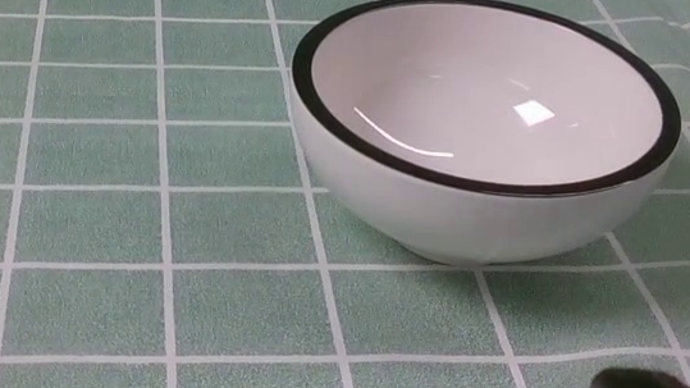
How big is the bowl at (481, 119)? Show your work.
Real span ≈ 11.0 cm
Edges: (296, 131), (680, 131)
Apparent span = 680 - 296 = 384 px
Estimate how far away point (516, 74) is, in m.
0.38
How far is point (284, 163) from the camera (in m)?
0.40
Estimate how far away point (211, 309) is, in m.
0.33
